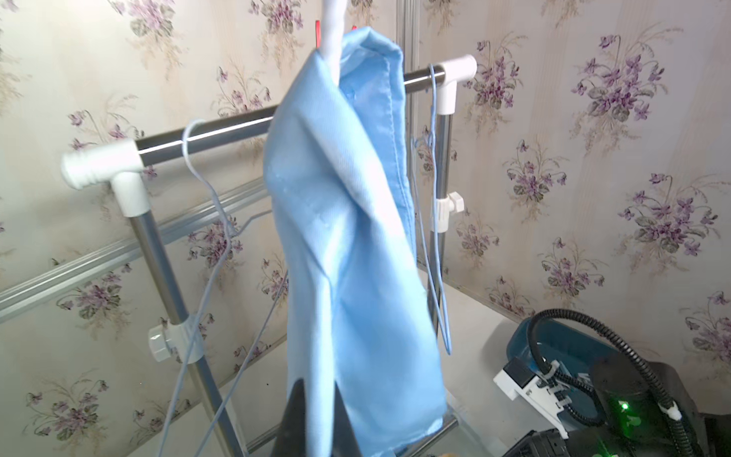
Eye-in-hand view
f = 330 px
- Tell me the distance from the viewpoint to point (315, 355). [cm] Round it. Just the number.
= 8
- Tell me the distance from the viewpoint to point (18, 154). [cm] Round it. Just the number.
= 38
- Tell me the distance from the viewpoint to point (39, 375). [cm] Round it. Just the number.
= 48
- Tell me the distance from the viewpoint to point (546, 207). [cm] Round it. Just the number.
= 79
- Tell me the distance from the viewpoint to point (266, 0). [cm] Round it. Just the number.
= 57
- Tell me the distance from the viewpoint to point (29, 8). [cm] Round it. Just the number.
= 35
